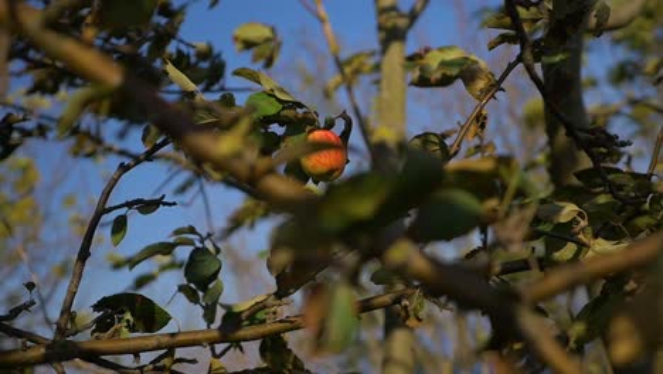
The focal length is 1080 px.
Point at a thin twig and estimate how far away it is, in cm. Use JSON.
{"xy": [91, 235], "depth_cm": 126.0}
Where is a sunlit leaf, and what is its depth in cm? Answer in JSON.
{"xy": [138, 310], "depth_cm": 129.0}
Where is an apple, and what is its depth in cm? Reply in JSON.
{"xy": [325, 157], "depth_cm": 118.7}
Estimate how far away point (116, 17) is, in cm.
82.1
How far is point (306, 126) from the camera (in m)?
1.232
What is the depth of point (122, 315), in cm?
132.2
